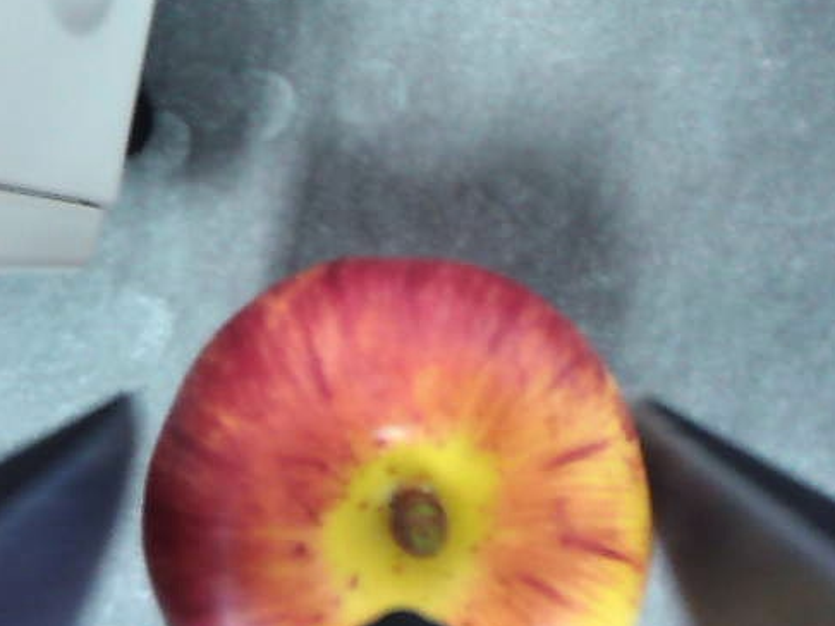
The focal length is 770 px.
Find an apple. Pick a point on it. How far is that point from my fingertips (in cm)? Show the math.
Where the fingertips would meet: pixel (391, 412), depth ≈ 13.4 cm
Apple: pixel (399, 435), depth ≈ 9.8 cm
Ahead = object depth − fingertip depth = 9.8 − 13.4 = -3.6 cm
Right of the fingertips ≈ 0.1 cm
Down from the fingertips ≈ -0.4 cm
Total distance = √(ahead² + right² + down²) = √((-3.6)² + 0.1² + (-0.4)²) = 3.6 cm
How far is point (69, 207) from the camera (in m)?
0.12
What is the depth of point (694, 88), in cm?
15.5
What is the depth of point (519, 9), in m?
0.16
